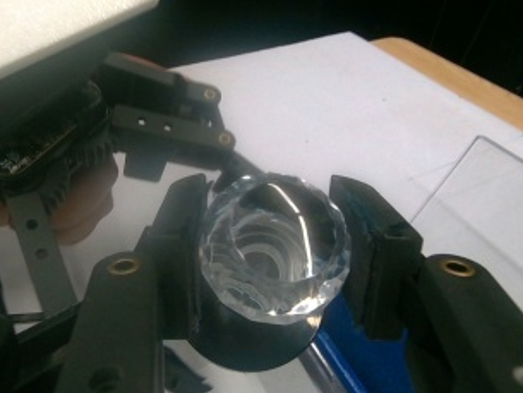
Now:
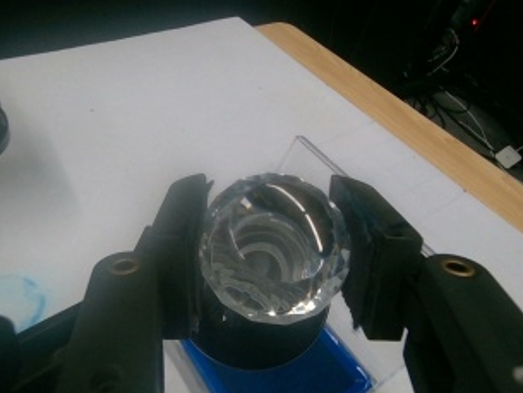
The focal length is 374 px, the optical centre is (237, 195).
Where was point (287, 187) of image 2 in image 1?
moved
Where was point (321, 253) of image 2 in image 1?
moved
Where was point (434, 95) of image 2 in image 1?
out of view
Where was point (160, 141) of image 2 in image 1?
[284, 152]
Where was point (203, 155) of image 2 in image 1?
[332, 166]
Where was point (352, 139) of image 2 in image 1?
[502, 154]
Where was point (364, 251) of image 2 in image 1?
on the gripper
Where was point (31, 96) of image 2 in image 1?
hidden
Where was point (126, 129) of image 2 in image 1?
[248, 139]
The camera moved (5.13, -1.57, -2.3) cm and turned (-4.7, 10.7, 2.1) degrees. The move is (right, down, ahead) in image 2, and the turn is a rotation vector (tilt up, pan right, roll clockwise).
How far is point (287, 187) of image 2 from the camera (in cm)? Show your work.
Match in image 1: it moved, so can't triangulate
Estimated depth ≈ 9.1 cm
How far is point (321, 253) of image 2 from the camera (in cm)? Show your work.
Match in image 1: it moved, so can't triangulate
Estimated depth ≈ 8.6 cm
